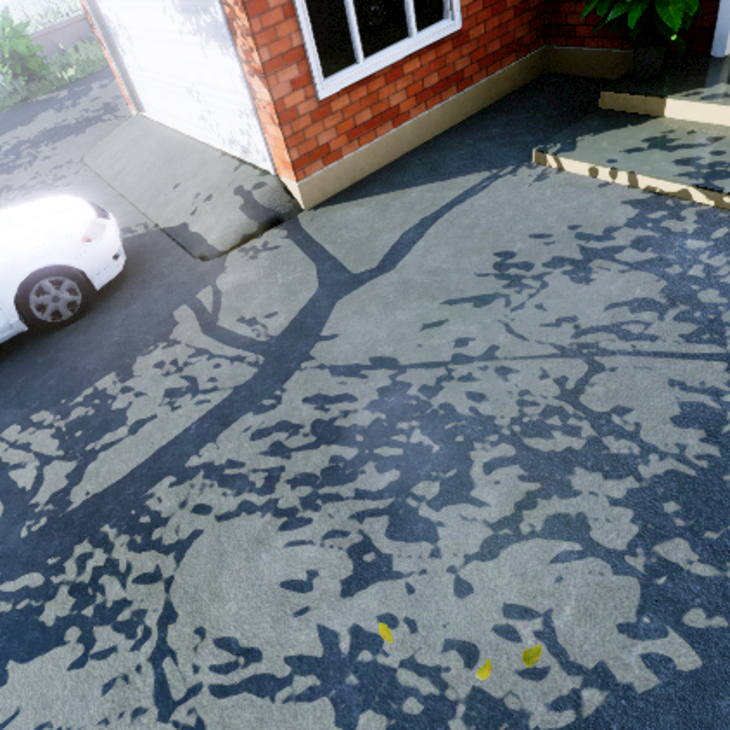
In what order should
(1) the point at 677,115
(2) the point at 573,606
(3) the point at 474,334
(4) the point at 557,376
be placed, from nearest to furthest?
(2) the point at 573,606
(4) the point at 557,376
(3) the point at 474,334
(1) the point at 677,115

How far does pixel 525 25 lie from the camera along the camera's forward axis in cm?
676

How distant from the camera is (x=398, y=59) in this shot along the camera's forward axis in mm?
5833

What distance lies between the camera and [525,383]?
3.76 meters

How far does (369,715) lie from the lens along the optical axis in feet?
8.49

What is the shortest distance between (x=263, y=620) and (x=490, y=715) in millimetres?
1152

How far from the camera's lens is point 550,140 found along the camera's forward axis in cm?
570

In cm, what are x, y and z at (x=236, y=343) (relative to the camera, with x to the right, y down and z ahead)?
(-112, -19, 464)

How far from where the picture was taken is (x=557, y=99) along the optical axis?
22.0ft

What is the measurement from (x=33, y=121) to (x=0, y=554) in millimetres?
12649

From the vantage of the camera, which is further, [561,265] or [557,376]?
[561,265]

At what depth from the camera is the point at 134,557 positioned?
335 centimetres

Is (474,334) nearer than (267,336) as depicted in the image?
Yes

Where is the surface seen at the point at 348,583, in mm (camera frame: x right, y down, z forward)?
(-106, 1150, 3021)

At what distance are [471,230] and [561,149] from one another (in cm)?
135

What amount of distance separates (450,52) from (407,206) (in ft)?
6.90

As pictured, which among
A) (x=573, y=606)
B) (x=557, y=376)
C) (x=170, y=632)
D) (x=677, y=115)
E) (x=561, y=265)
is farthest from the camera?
(x=677, y=115)

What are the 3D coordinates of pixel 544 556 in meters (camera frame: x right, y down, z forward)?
(0.87, 0.94, 2.96)

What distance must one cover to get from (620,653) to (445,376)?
1.84 metres

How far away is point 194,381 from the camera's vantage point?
4.40 metres

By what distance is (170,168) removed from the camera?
734cm

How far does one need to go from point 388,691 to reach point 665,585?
135 centimetres

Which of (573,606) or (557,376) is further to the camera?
(557,376)
